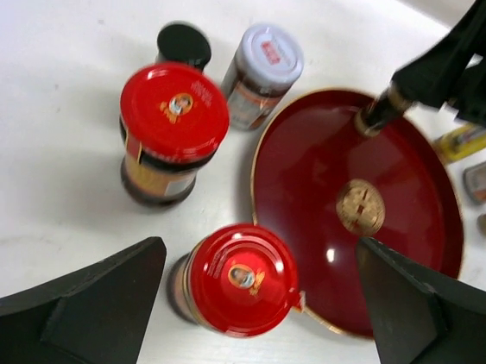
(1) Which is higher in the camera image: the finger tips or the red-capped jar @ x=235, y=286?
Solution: the finger tips
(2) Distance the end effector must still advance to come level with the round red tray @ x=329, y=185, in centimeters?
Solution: 19.3 centimeters
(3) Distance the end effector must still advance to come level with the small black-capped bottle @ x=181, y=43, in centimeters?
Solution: 17.6 centimeters
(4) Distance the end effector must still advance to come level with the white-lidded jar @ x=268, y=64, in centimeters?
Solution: 20.3 centimeters
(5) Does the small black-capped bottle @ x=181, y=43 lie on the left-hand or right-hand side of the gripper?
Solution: left
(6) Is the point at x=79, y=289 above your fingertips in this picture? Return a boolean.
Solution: false
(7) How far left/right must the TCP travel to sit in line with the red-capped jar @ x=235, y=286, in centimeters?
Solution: left: 1.5 centimeters
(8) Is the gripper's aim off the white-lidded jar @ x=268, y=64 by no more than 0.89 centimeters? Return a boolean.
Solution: false
